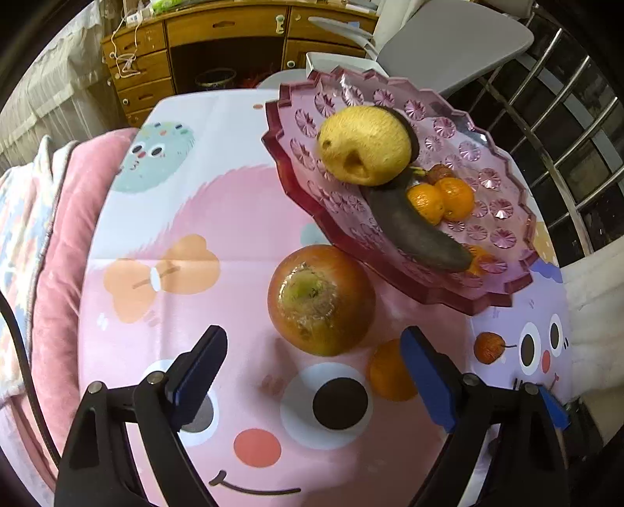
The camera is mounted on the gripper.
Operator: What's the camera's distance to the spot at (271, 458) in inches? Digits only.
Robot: 5.1
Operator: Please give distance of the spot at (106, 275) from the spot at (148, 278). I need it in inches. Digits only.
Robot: 2.0
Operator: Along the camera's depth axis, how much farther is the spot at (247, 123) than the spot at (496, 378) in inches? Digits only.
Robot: 2.5
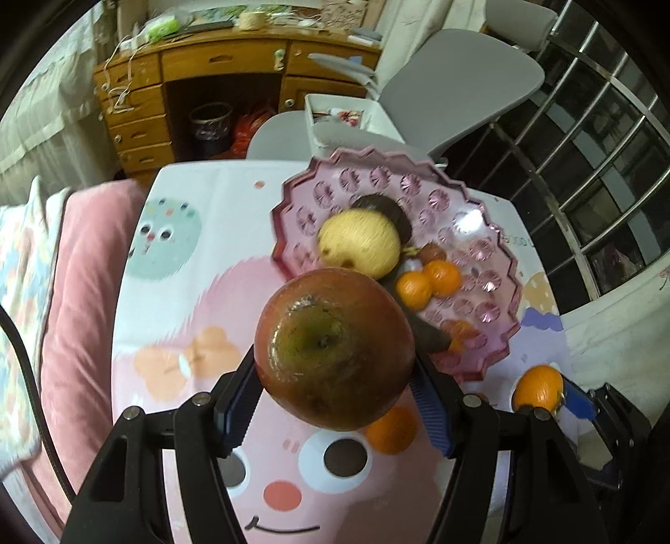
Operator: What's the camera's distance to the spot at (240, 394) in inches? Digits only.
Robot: 3.1
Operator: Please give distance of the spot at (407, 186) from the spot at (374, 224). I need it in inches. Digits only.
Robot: 5.6
